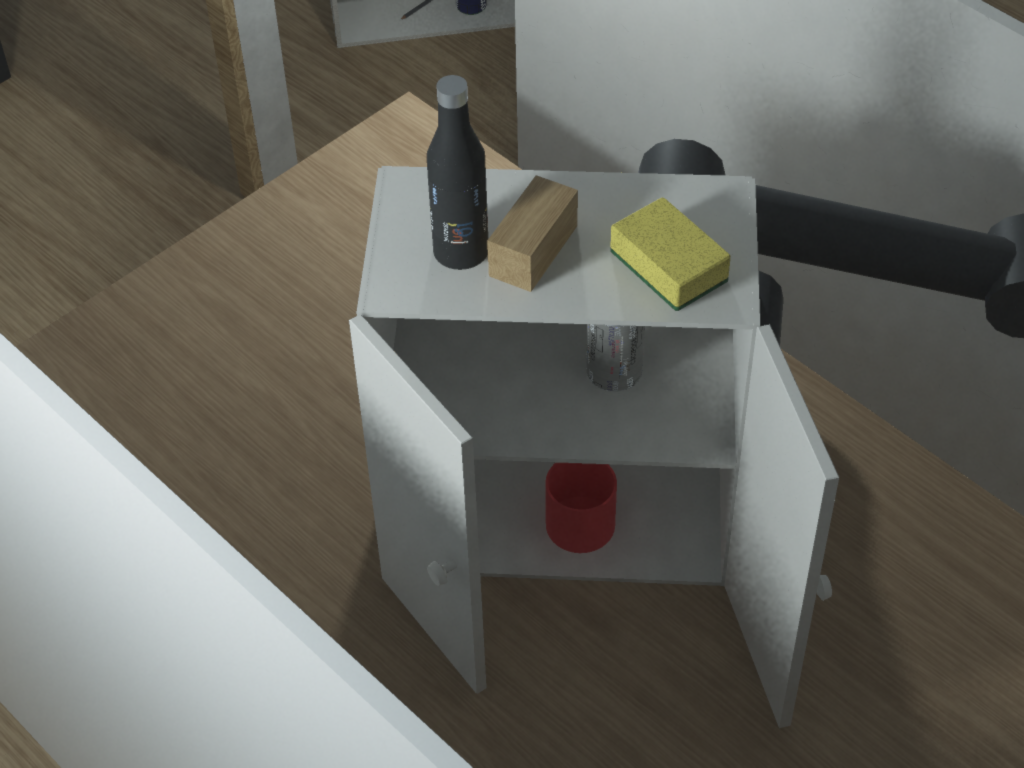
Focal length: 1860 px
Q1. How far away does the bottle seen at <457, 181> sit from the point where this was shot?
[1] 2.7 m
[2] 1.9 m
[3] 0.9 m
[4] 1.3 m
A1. 2

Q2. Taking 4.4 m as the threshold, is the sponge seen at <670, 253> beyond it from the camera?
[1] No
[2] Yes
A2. 1

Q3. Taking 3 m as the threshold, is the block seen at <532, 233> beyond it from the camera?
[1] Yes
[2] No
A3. 2

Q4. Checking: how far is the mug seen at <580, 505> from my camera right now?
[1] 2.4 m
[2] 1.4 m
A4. 1

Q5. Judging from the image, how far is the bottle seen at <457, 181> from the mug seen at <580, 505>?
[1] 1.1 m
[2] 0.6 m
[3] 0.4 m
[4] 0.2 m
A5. 2

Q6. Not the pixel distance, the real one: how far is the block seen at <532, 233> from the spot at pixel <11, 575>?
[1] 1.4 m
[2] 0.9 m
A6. 2

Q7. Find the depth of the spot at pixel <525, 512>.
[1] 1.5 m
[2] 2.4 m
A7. 2

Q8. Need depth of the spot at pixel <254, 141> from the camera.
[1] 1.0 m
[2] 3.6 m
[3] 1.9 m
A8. 2

